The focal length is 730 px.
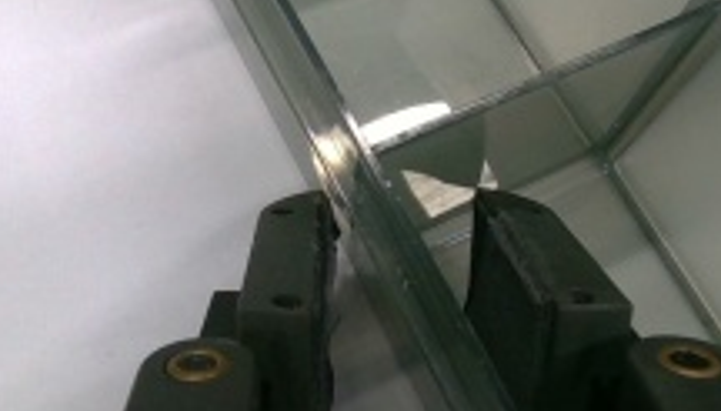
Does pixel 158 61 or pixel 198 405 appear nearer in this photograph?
pixel 198 405

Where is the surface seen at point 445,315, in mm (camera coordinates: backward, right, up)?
(-67, 8, -10)

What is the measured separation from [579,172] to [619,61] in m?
0.037

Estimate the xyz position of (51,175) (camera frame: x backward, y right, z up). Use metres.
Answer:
(-0.116, -0.050, 0.005)

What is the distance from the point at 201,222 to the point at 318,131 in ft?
0.130

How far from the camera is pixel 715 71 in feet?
0.299

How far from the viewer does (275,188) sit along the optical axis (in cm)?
11.8

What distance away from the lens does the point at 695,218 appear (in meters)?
0.106

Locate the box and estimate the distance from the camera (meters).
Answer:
[388, 232], 0.074 meters

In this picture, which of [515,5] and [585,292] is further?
[515,5]

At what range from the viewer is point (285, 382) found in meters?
0.072

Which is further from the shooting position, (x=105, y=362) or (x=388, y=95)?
(x=388, y=95)

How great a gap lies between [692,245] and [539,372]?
0.049 m

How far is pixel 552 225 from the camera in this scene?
0.087 m

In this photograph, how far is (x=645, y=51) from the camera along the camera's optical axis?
8.6cm

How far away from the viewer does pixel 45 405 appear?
0.334ft

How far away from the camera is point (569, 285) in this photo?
75 millimetres
